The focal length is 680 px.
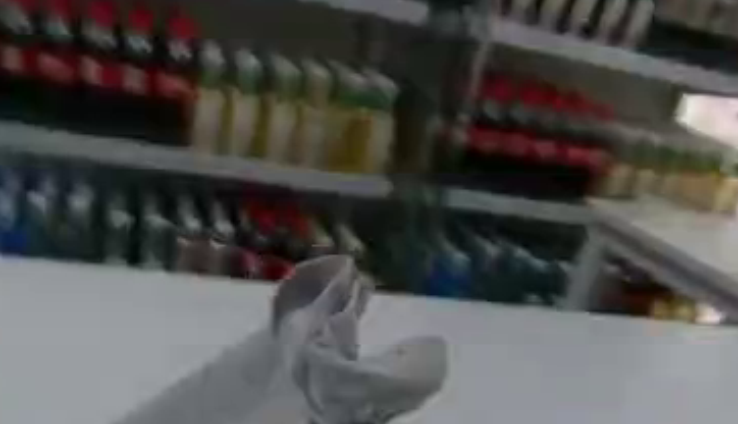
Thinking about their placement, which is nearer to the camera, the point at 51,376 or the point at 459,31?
the point at 51,376

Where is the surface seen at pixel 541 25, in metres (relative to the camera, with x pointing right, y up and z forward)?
(0.365, 0.397, 1.535)

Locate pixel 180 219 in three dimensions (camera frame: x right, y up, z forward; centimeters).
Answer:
(-39.6, -1.5, 138.0)

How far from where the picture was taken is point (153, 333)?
49.1 cm

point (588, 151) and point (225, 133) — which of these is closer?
point (225, 133)

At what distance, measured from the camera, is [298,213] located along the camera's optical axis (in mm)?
1505

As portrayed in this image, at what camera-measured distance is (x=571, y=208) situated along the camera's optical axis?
158.7 cm

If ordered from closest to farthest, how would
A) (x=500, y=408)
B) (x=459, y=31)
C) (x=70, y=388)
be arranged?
(x=70, y=388) → (x=500, y=408) → (x=459, y=31)

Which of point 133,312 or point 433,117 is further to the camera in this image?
point 433,117

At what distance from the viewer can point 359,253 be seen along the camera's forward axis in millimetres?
1488

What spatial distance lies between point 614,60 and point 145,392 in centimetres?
142.2

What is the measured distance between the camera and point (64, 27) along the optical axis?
1.19m

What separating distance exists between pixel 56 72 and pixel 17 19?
10.8 centimetres

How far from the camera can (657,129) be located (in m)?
1.81

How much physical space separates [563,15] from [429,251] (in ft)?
1.99

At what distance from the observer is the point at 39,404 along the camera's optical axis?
0.38m

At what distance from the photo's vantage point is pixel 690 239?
131.5 centimetres

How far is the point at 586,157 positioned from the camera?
5.347 feet

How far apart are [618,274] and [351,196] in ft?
2.41

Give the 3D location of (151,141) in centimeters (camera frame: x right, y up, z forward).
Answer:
(-41.8, 13.5, 127.1)

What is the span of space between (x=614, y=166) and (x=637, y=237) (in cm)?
38.0

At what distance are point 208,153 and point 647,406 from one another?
95.7cm

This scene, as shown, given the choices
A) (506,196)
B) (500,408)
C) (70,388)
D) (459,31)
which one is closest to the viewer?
(70,388)
